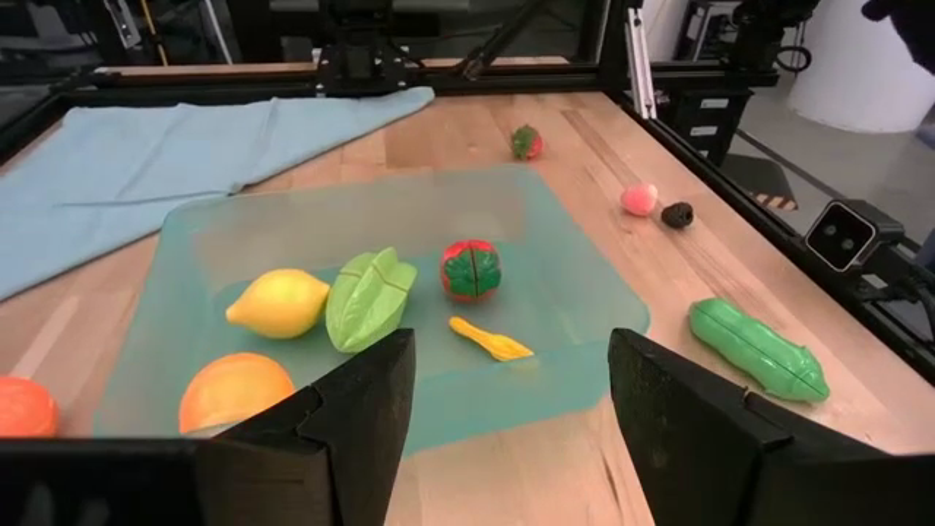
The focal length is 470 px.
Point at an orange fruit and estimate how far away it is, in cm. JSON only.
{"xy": [241, 385], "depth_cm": 21.8}
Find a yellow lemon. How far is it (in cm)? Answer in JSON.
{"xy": [278, 307], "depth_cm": 28.6}
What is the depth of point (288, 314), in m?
0.29
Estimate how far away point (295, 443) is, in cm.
5.8
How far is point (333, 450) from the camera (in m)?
0.06
